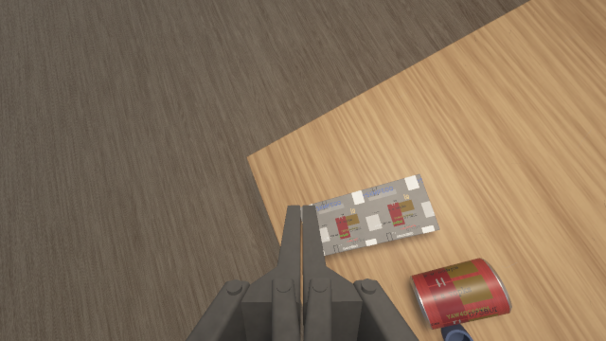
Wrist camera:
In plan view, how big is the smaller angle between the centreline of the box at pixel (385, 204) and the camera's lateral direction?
about 14°

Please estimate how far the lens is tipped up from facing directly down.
about 20°

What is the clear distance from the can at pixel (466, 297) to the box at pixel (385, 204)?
about 0.057 meters

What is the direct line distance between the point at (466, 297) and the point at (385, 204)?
about 0.157 meters

